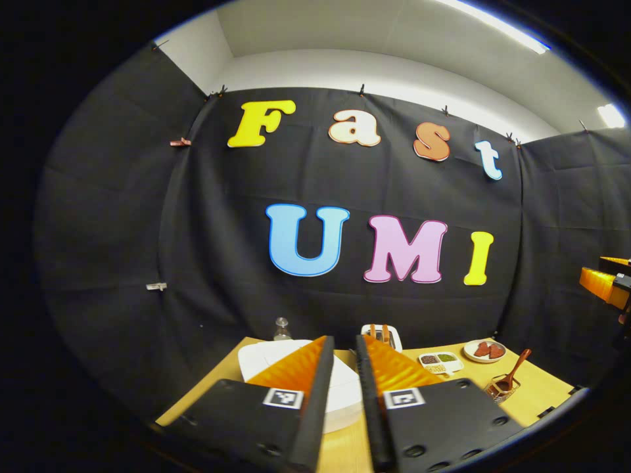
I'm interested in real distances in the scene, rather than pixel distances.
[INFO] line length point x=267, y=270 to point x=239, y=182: 43.6 cm
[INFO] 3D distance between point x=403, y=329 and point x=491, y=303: 54.6 cm
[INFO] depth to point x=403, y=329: 79.3 cm
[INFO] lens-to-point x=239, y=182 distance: 83.4 cm
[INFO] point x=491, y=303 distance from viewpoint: 77.3 cm
